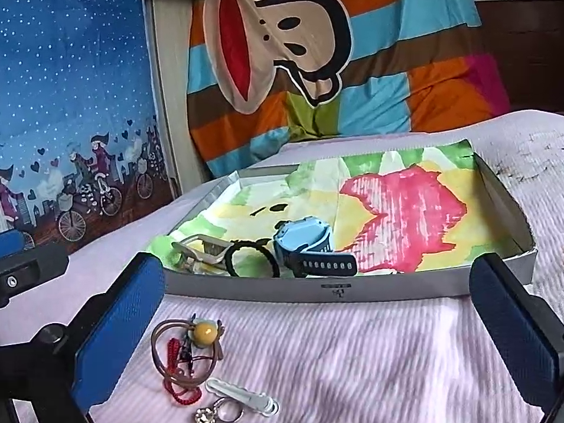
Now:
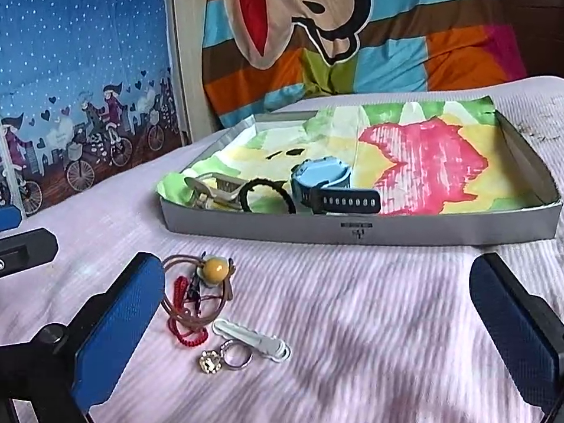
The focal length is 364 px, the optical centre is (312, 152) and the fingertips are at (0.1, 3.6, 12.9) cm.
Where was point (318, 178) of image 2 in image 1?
[298, 241]
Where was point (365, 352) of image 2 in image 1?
[346, 408]
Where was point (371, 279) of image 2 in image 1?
[351, 338]
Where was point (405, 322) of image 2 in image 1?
[383, 378]
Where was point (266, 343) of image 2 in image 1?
[256, 400]
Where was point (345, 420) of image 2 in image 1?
out of view
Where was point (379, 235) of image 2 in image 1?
[359, 293]
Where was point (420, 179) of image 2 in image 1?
[399, 231]
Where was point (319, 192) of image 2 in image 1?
[299, 256]
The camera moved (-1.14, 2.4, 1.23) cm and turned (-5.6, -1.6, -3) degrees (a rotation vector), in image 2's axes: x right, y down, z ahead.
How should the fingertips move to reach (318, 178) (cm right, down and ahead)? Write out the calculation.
Match in image 1: (298, 241)
Lens distortion: small
With the camera's turn undone = (298, 241) rotated by (5.6, 1.6, 3) degrees = (305, 203)
Shift in y = 203 - 178 = 25 px
Pixels from centre = 203 - 152 = 51 px
Depth = (focal length * move down - pixels from centre * move ahead) / shift = (364 * 2.4 - 51 * 1.23) / 25 = (873.6 - 62.73) / 25 = 810.87 / 25 = 32.4 cm
Right of the camera = (x - centre x) * depth / focal length = (318 - 312) * 32.4 / 364 = 0.5 cm
Down from the camera = (y - centre y) * depth / focal length = (178 - 152) * 32.4 / 364 = 2.3 cm
From the fingertips = (right, down, depth) - fingertips = (0.5, 2.3, 32.4) - (0.1, 3.6, 12.9) = (0.4, -1.3, 19.5) cm
Is that point where the fingertips would close? no
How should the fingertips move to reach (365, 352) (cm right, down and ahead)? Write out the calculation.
Match in image 1: (346, 408)
Lens distortion: too large to triangulate
Depth: about 17.9 cm
Right of the camera: about 3.0 cm
Down from the camera: about 11.2 cm
From the fingertips = (right, down, depth) - fingertips = (3.0, 11.2, 17.9) - (0.1, 3.6, 12.9) = (2.9, 7.6, 5.0) cm
Is that point where the fingertips would close? no
